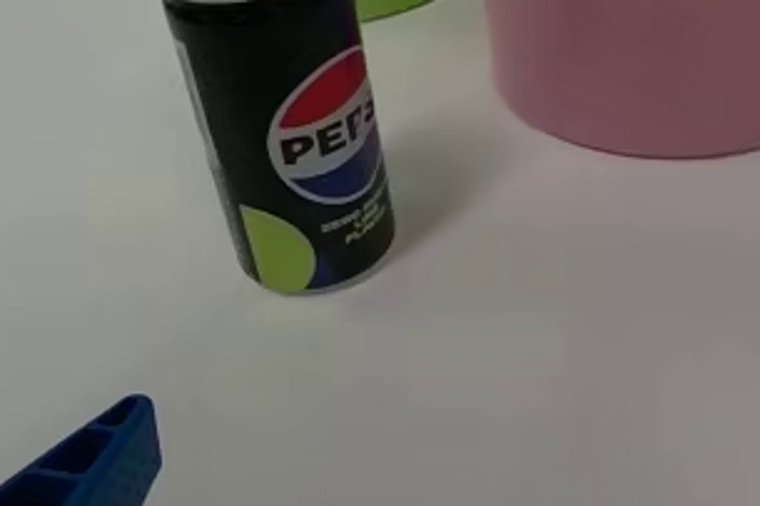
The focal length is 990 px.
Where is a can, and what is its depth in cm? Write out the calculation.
Position in the image: (270, 48)
Opposite edges: (202, 130), (367, 82)
Apparent size = √((367 - 202)² + (130 - 82)²) = 172 px
Actual size ≈ 4.8 cm
Depth = focal length × actual size / apparent size = 990 × 4.8 / 172 = 27.6 cm
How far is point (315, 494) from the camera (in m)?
0.241
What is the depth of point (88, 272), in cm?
31.9
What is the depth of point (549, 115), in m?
0.363
